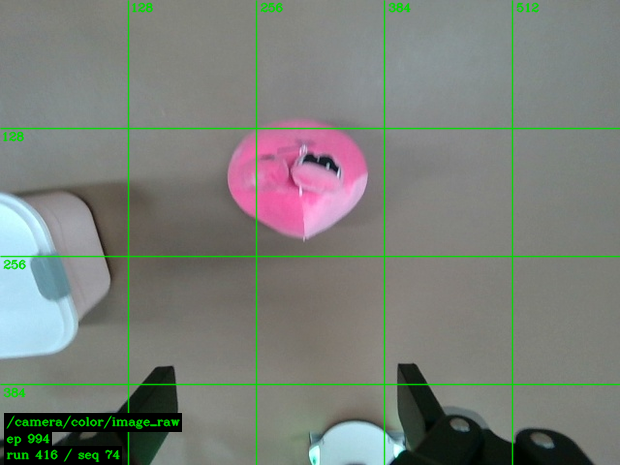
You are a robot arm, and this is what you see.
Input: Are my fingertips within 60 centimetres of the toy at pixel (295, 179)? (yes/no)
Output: yes
